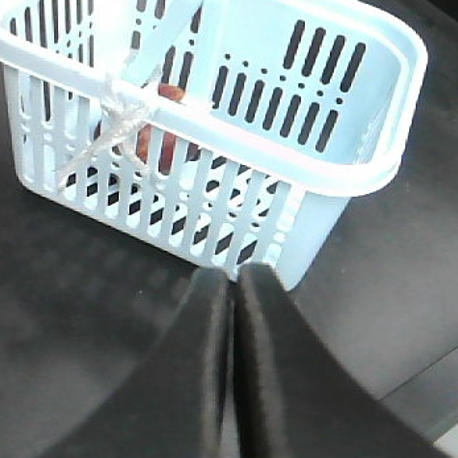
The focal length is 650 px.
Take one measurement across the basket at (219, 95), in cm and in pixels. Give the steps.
Actual size ~ 29.7 cm
Opposite edges: (15, 160), (418, 34)
Size in the image = sqrt((418 - 15)**2 + (160 - 34)**2) = 422 px
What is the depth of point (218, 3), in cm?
30.7
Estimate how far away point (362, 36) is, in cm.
48.3
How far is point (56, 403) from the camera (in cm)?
37.5
